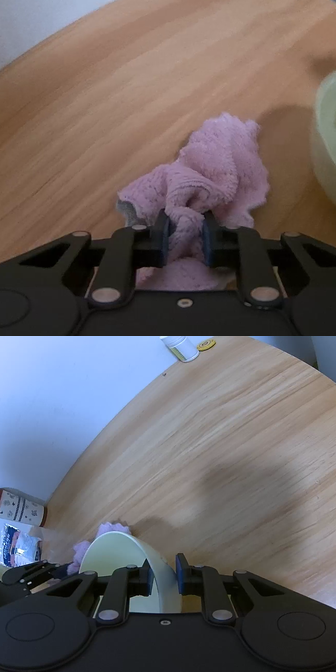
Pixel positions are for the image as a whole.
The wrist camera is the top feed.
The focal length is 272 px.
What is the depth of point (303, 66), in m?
0.254
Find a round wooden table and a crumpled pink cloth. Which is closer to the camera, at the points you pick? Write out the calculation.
Round wooden table: pixel (113, 53), depth ~ 26.4 cm
Crumpled pink cloth: pixel (216, 169), depth ~ 15.2 cm
Depths: 15.2 < 26.4
Answer: crumpled pink cloth
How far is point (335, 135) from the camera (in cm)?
19.3
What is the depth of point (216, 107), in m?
0.222
